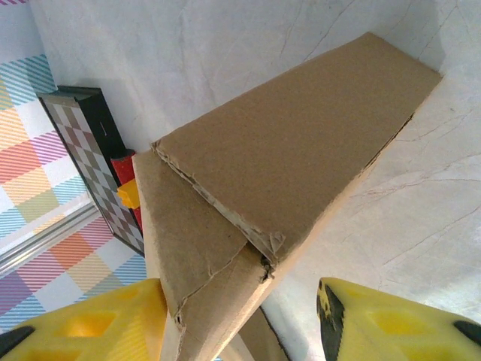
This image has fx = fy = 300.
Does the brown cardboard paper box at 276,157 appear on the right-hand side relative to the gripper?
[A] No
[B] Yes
[B]
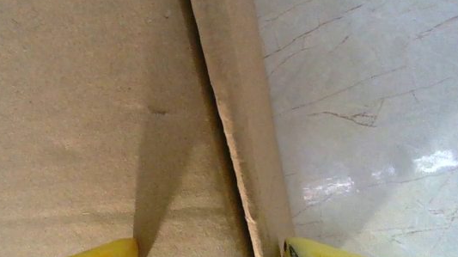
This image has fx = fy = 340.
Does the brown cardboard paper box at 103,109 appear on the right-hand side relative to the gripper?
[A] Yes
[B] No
[B]
